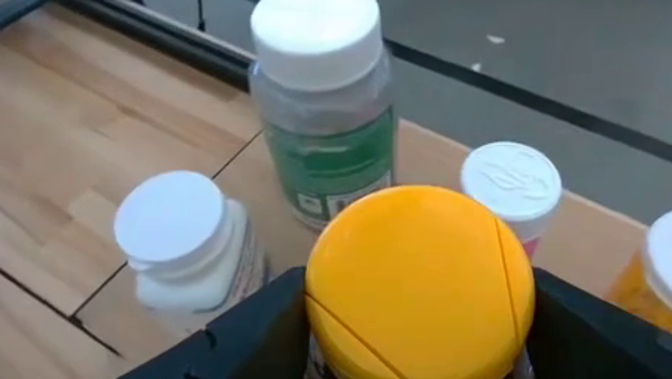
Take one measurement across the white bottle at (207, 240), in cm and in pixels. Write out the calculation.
Actual size ≈ 4.5 cm
Opposite edges: (134, 270), (250, 223)
Apparent size = √((250 - 134)² + (270 - 223)²) = 125 px
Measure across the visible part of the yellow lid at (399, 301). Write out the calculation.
Actual size ≈ 4.3 cm
Opposite edges: (307, 301), (534, 301)
Apparent size = 534 - 307 = 227 px
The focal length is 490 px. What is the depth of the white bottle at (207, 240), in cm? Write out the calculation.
Distance = focal length × actual size / apparent size = 490 × 4.5 / 125 = 17.6 cm
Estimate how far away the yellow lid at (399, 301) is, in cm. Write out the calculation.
Distance = focal length × actual size / apparent size = 490 × 4.3 / 227 = 9.3 cm
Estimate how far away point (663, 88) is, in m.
1.58
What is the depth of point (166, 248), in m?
0.17
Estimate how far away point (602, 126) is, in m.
1.49
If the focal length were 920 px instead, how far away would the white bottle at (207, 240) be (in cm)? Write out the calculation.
Distance = focal length × actual size / apparent size = 920 × 4.5 / 125 = 33.1 cm
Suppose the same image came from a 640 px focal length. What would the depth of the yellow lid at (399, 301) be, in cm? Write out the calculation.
Distance = focal length × actual size / apparent size = 640 × 4.3 / 227 = 12.1 cm
